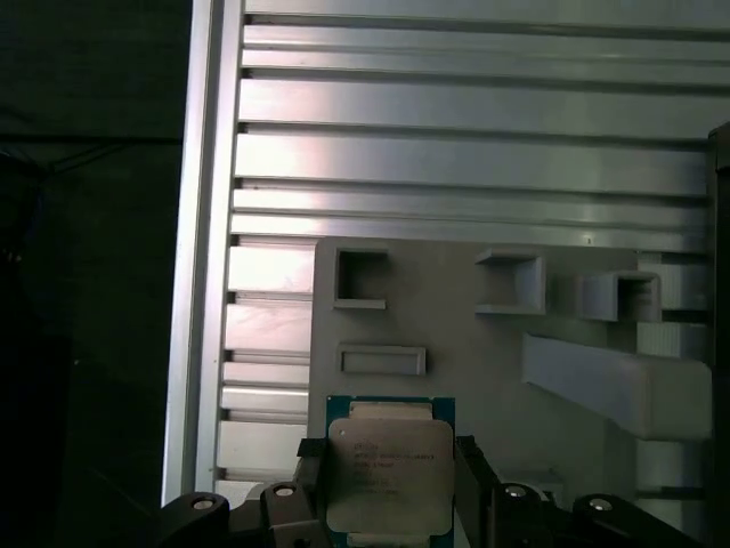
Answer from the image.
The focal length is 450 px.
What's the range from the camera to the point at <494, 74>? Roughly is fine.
The camera is 0.32 m from the point at <494, 74>.
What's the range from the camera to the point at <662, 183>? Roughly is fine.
The camera is 0.31 m from the point at <662, 183>.
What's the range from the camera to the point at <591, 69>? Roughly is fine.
The camera is 0.32 m from the point at <591, 69>.
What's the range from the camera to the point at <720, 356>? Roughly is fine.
The camera is 0.29 m from the point at <720, 356>.
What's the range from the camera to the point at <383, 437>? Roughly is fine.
The camera is 0.15 m from the point at <383, 437>.
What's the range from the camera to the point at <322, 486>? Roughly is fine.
The camera is 0.14 m from the point at <322, 486>.
